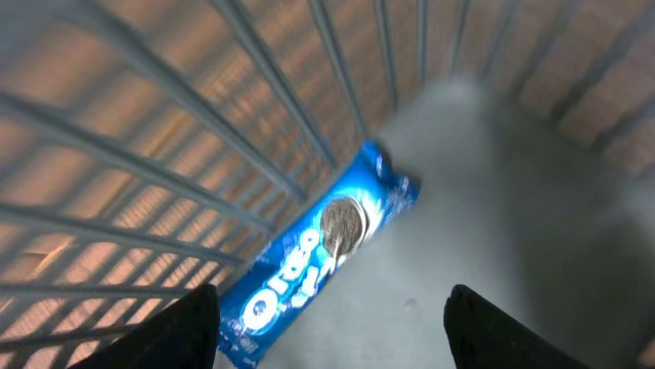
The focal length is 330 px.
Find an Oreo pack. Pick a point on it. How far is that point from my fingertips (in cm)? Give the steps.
Where the fingertips would meet: at (326, 302), depth ~ 9.5 cm
Oreo pack: at (318, 260), depth ~ 24.6 cm
Forward = object depth - fingertip depth = 24.6 - 9.5 = 15.1 cm
Right of the fingertips ~ -0.7 cm
Down from the fingertips ~ 2.3 cm
Straight-line distance = sqrt(forward**2 + right**2 + down**2) = sqrt(15.1**2 + (-0.7)**2 + 2.3**2) = 15.3 cm
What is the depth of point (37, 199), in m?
0.12
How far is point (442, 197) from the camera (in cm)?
26.0
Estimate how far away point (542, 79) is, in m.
0.24
